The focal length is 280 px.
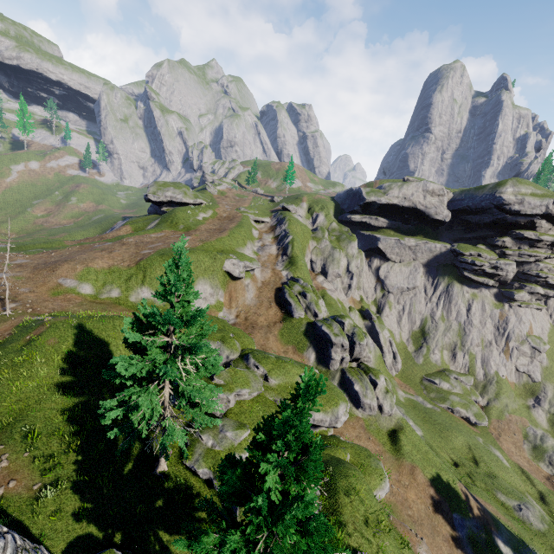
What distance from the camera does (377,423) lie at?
31.1 meters

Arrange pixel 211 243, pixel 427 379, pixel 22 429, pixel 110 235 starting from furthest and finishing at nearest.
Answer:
pixel 427 379 > pixel 110 235 > pixel 211 243 > pixel 22 429

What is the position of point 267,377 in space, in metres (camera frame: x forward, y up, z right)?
(22.75, -8.28, -0.82)

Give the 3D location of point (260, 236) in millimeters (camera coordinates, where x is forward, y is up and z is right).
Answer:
(56188, 8165, -3424)

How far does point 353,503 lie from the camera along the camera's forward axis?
1501cm

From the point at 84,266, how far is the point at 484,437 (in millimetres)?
67317

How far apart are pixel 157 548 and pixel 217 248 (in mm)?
36630

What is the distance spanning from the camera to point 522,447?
48.4m

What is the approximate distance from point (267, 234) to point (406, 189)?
3405 centimetres

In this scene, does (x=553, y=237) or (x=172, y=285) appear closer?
(x=172, y=285)

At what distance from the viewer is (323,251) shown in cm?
6050

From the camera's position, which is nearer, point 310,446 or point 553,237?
point 310,446

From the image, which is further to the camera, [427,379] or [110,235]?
[427,379]

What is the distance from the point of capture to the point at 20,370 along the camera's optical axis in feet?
60.1

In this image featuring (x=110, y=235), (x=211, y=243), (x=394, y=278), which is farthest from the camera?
(x=394, y=278)

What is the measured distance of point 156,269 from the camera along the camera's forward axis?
3678cm

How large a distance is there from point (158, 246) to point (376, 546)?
40423mm

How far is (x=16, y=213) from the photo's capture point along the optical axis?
7550 cm

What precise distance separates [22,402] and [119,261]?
78.7 ft

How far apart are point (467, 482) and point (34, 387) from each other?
149 ft

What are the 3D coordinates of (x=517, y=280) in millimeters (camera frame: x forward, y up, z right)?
(63125, -690, 54741)

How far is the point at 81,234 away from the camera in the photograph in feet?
223

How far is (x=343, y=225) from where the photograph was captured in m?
67.2
